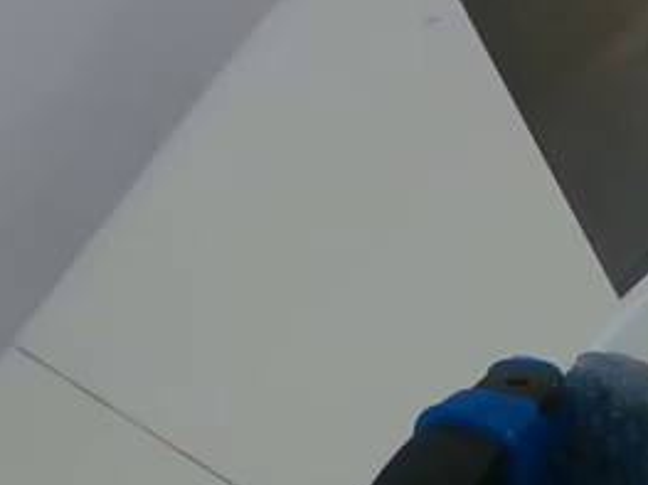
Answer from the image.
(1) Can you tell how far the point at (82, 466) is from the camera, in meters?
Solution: around 0.415 meters
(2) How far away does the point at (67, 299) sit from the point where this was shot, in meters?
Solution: around 0.486 meters
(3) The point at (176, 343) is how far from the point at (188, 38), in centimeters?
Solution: around 31.1 centimeters
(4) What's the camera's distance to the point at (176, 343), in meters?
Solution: around 0.431 meters
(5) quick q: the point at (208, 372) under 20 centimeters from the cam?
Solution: no
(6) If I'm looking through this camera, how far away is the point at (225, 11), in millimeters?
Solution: around 700 millimeters
